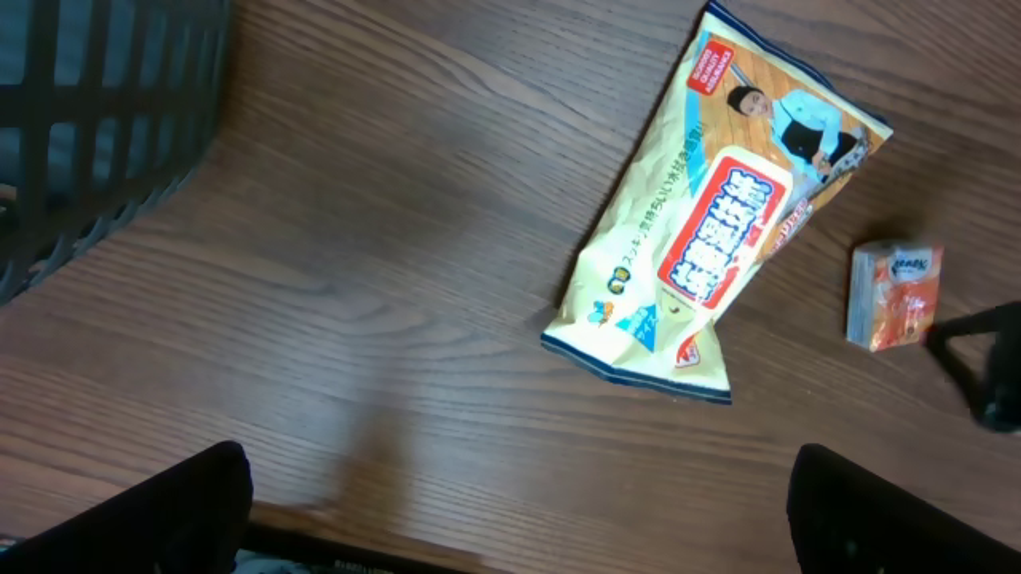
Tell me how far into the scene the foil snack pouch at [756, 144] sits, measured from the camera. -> 32.0cm
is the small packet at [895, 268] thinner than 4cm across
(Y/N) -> N
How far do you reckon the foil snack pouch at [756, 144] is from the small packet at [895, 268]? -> 13.4cm
